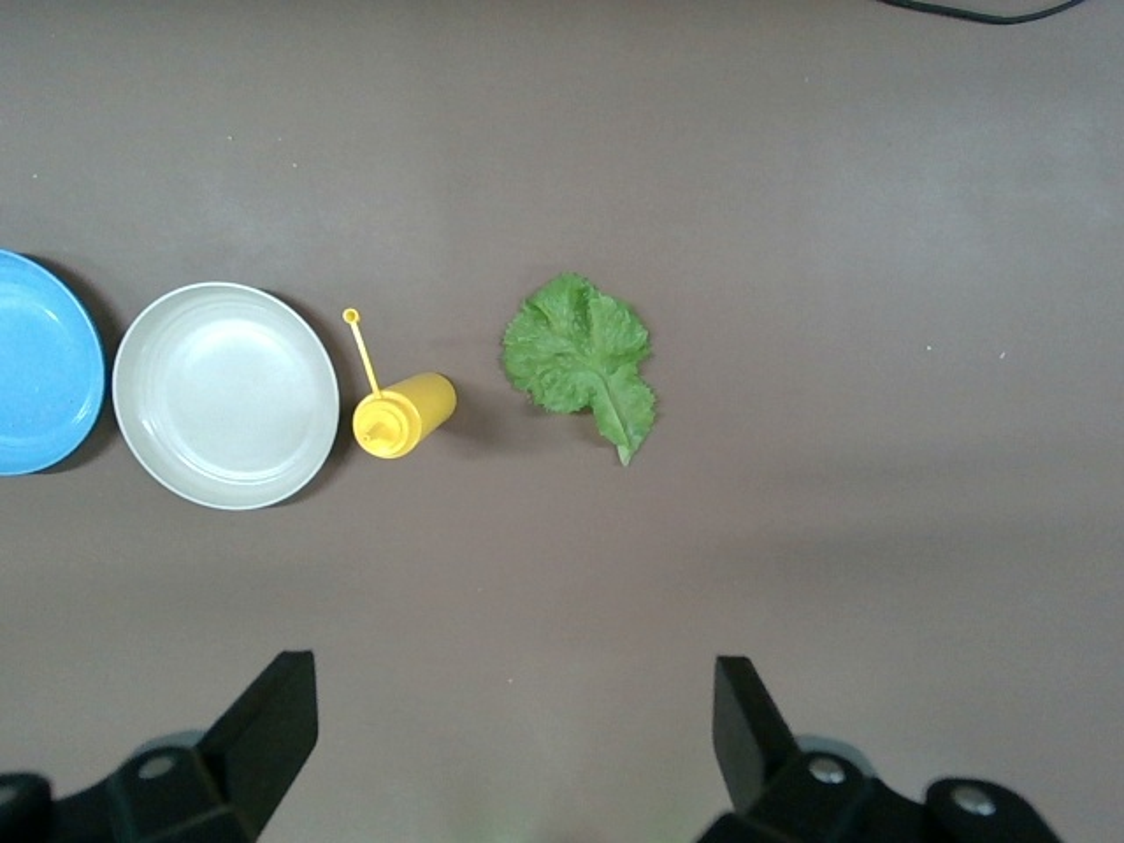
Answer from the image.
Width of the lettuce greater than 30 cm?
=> no
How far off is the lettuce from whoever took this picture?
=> 57.9 cm
